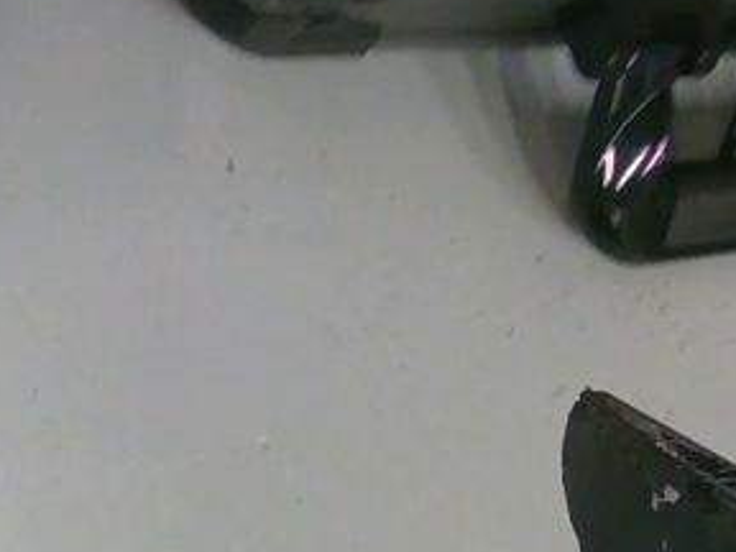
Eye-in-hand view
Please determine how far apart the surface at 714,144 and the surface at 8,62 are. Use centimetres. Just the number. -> 19
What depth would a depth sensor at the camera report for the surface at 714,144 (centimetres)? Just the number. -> 31
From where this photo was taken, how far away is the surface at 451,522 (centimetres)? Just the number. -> 26
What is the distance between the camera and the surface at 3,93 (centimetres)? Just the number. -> 23
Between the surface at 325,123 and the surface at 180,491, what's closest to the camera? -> surface at 180,491
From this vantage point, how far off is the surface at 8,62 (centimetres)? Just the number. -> 23
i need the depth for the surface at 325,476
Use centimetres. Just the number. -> 25
